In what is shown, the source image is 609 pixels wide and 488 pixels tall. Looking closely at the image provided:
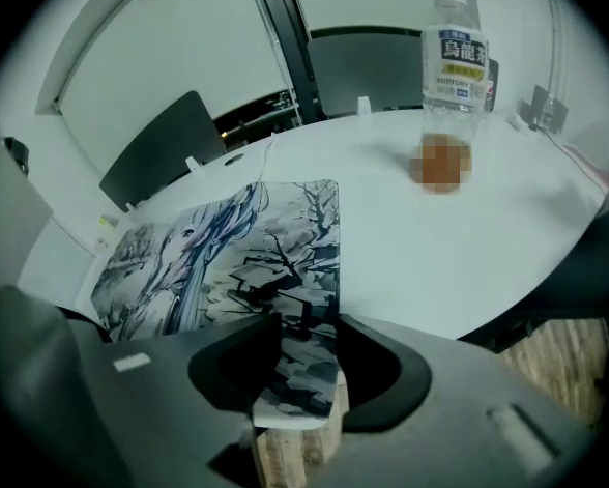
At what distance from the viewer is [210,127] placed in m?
0.40

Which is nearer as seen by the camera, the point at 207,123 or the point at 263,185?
the point at 263,185

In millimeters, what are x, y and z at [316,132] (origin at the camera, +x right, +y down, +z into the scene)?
(31, -301, 367)

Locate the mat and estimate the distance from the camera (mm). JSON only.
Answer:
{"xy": [230, 256], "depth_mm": 155}

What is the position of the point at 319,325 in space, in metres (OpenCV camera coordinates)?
(0.010, 0.054, 0.097)

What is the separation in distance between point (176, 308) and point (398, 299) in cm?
22.0

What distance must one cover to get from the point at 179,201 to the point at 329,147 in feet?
1.32

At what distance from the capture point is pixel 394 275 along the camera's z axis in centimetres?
11.3

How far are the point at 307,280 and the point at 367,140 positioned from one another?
0.30 meters

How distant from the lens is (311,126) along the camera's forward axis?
0.41 m

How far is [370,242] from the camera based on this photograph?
136mm

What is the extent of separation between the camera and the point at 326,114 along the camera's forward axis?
39.9cm

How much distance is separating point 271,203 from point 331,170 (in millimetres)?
107

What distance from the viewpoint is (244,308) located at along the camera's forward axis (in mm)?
116

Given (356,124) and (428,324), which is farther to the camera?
(356,124)

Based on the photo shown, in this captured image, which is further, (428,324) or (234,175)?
(234,175)

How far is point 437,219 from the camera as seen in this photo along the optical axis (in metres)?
0.13

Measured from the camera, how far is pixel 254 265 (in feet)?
0.46
